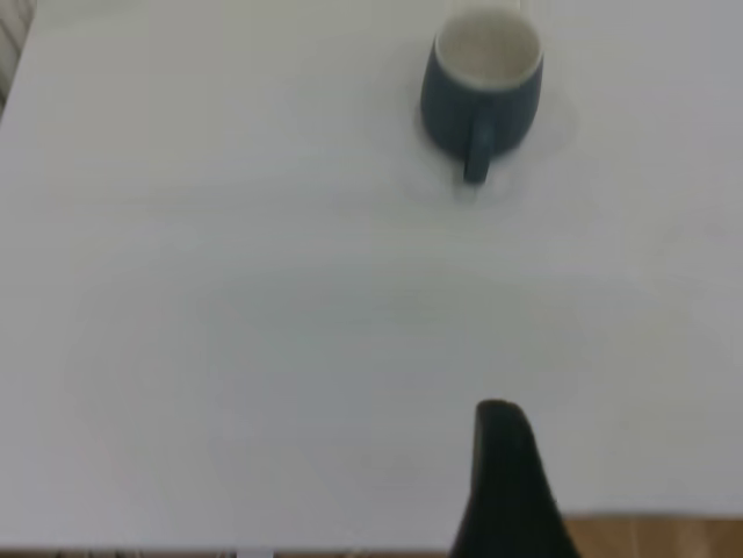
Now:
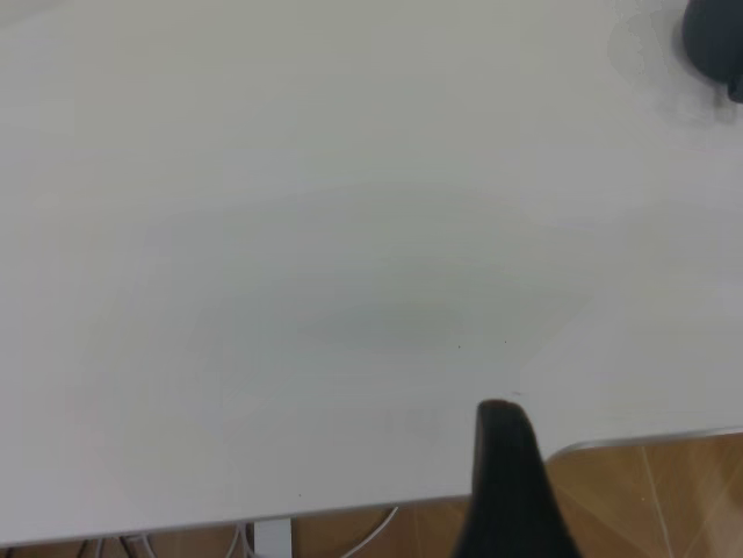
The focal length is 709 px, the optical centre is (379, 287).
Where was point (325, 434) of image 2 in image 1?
[321, 473]
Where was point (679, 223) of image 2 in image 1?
[684, 303]
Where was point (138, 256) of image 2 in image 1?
[159, 277]
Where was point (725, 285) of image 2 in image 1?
[721, 369]
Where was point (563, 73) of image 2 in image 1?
[587, 142]
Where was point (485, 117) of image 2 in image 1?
[507, 177]
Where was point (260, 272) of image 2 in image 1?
[275, 306]
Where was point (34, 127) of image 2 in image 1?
[72, 139]
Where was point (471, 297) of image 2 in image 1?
[475, 353]
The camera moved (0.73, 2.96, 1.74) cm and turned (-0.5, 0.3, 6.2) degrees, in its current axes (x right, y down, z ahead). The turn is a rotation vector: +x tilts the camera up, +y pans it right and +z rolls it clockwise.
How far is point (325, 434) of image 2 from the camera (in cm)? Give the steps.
In image 1: (321, 473)
Lens distortion: small
Corrected for the turn = (321, 473) rotated by (0.5, -0.3, -6.2) degrees = (337, 472)
Shift in y = 472 - 434 = 38 px
Pixels from centre = 472 - 287 = 185 px
Depth = (focal length · move down - pixels from centre · move ahead) / shift = (709 · 2.96 - 185 · 1.74) / 38 = (2098.64 - 321.9) / 38 = 1776.74 / 38 = 46.8 cm
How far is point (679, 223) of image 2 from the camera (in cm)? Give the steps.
In image 1: (684, 303)
Lens distortion: small
Corrected for the turn = (684, 303) rotated by (0.5, -0.3, -6.2) degrees = (679, 264)
Shift in y = 264 - 223 = 41 px
Pixels from centre = 264 - 287 = -23 px
Depth = (focal length · move down - pixels from centre · move ahead) / shift = (709 · 2.96 - (-23) · 1.74) / 41 = (2098.64 - (-40.02)) / 41 = 2138.66 / 41 = 52.2 cm
